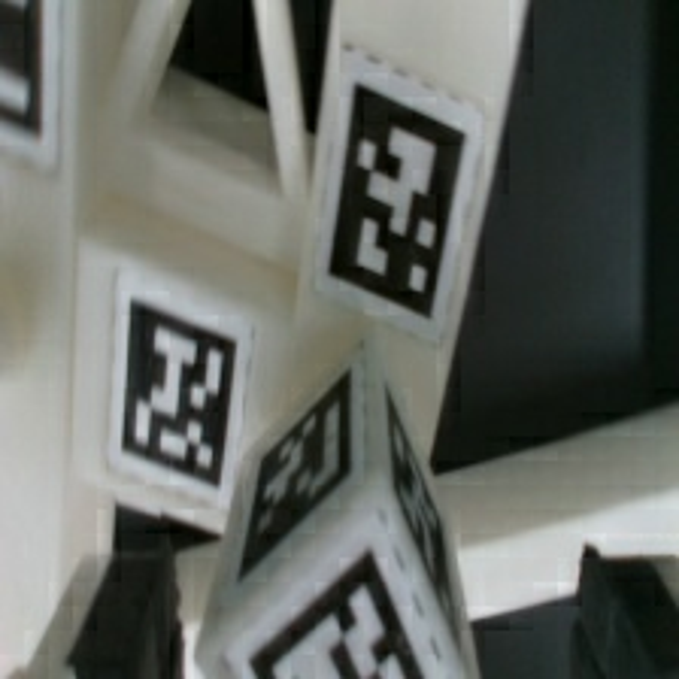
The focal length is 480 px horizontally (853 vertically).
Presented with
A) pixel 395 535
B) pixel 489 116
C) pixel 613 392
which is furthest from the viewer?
pixel 613 392

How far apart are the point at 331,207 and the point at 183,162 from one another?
3.1cm

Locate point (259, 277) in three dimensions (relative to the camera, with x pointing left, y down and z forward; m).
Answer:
(0.017, -0.007, 0.097)

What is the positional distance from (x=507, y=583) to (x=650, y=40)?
0.415 ft

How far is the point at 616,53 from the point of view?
6.88 inches

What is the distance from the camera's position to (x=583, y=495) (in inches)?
7.61

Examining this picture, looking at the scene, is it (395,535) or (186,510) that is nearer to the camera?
(395,535)

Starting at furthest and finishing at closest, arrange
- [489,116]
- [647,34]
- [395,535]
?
[647,34], [489,116], [395,535]

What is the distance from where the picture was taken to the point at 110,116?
92 millimetres

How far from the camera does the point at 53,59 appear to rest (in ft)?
0.276

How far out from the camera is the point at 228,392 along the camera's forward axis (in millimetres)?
98

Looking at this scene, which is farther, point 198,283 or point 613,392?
point 613,392

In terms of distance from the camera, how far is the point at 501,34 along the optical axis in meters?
0.083

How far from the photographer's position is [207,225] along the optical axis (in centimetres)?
9.8

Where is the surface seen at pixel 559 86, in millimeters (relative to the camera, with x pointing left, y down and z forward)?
(-79, -51, 177)

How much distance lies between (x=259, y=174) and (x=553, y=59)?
12.7cm

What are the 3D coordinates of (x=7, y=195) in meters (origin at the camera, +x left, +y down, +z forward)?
(0.062, -0.014, 0.088)

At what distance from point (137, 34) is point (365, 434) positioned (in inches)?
2.37

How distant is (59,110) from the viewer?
0.086 m

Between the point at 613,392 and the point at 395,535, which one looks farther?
the point at 613,392

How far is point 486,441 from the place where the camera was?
21.2cm

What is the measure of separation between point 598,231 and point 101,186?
0.580 feet

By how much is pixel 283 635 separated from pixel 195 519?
0.044 meters
